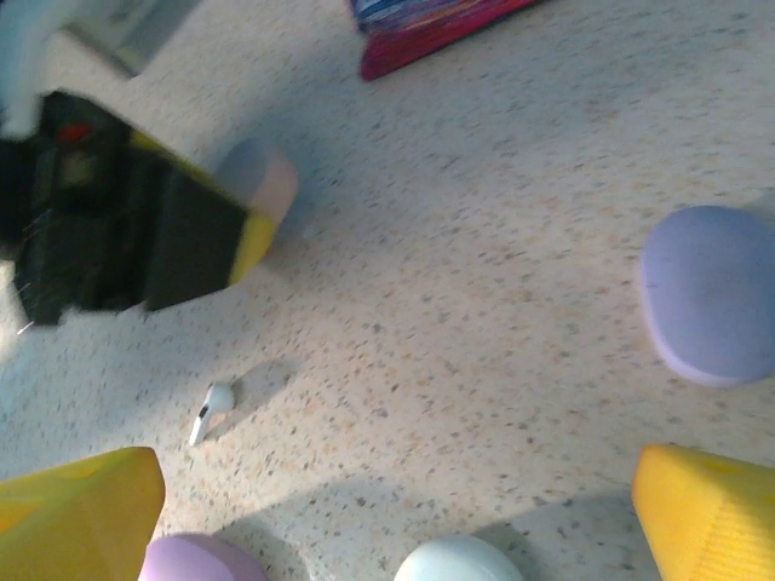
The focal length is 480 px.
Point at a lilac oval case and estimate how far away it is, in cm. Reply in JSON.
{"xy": [709, 254], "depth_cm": 15.1}
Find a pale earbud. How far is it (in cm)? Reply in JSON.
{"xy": [219, 402], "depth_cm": 22.9}
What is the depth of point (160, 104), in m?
0.363
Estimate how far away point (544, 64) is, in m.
0.233
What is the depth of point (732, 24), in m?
0.202
